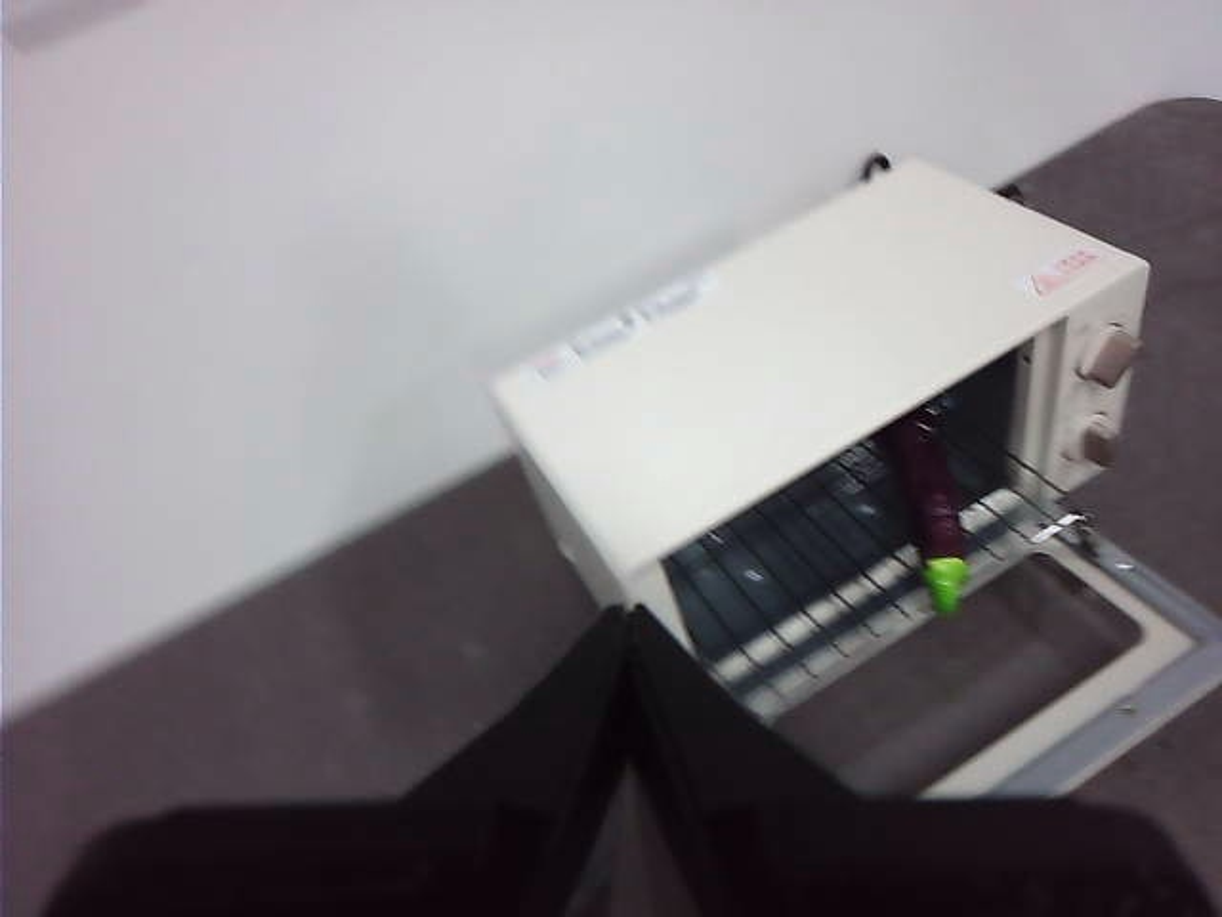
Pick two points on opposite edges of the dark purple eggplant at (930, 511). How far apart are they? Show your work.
Actual size: about 2.8 cm
Opposite edges: (910, 516), (956, 505)
Size in the image = sqrt((956 - 910)^2 + (516 - 505)^2) = 47 px
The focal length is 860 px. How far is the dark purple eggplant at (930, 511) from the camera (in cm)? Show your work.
Distance = focal length * actual size / size in the image = 860 * 2.8 / 47 = 51.2 cm
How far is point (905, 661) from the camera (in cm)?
58.9
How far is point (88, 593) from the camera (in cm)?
73.0
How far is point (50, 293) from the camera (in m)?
0.59
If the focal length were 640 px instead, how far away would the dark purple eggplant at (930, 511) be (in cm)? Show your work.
Distance = focal length * actual size / size in the image = 640 * 2.8 / 47 = 38.1 cm
